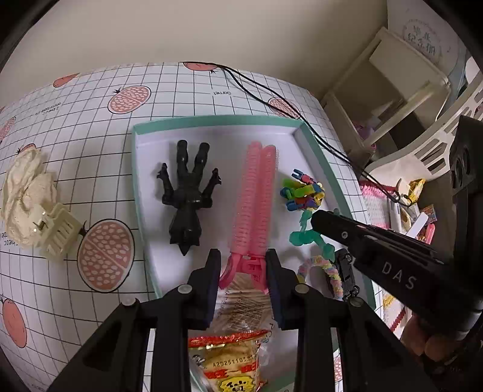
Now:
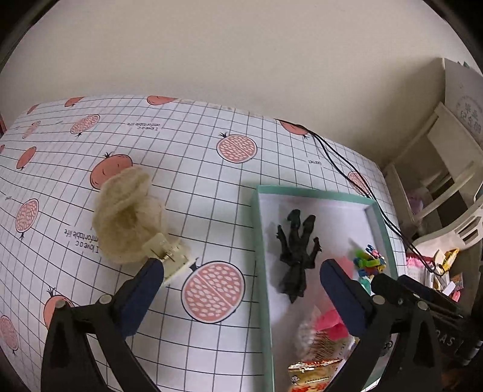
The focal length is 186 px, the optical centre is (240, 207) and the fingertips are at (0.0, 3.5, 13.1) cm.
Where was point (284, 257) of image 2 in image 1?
[168, 198]
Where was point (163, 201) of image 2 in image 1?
[56, 174]
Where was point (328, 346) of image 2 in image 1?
[252, 310]
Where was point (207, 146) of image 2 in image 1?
[99, 107]
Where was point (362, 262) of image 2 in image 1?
[289, 192]
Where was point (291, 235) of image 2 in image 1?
[177, 171]
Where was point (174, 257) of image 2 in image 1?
[48, 224]
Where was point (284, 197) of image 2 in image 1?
[173, 132]
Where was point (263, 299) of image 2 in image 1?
[147, 255]
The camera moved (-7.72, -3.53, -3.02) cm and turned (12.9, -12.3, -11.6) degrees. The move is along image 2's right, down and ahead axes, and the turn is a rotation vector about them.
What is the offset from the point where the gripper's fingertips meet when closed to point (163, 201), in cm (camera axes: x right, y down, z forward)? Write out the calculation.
Match in image 1: (56, 174)
Lens distortion: too large to triangulate
Depth by eye ≈ 21.3 cm
Right of the camera ≈ -9.4 cm
Down from the camera ≈ -0.7 cm
Offset = (right, down, depth) - fingertips = (-9.4, -0.7, 21.3) - (0.0, 3.5, 13.1) = (-9.4, -4.2, 8.2) cm
If I closed now, would that point be between the fingertips? no
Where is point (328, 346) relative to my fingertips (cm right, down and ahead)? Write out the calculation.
Match in image 1: (252, 310)
Lens distortion: too large to triangulate
Depth by eye ≈ 13.4 cm
Right of the camera ≈ 9.0 cm
Down from the camera ≈ 14.3 cm
Offset = (right, down, depth) - fingertips = (9.0, 14.3, 13.4) - (0.0, 3.5, 13.1) = (9.0, 10.8, 0.3) cm
If I closed now, would that point be between the fingertips? no
